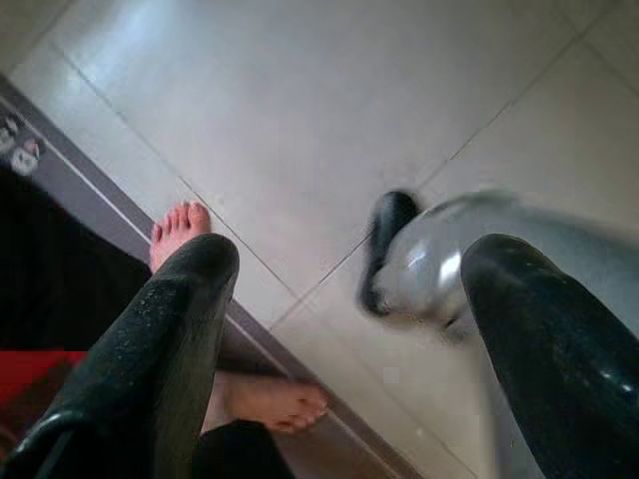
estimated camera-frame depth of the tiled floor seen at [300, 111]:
62.4 cm
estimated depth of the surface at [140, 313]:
6.5 cm
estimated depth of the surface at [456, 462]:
65.2 cm
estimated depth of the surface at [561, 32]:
59.1 cm
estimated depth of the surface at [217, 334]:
9.3 cm
